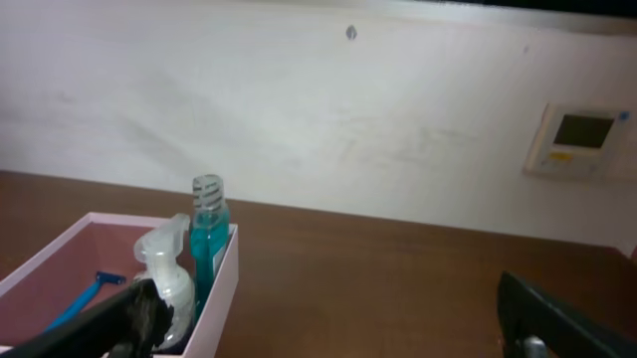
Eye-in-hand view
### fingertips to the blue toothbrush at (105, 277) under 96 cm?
yes

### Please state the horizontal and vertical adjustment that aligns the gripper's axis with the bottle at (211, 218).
left: 11.1 cm, down: 10.9 cm

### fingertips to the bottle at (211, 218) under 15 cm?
no

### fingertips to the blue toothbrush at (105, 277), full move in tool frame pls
left: 27.9 cm, down: 22.4 cm, forward: 25.5 cm

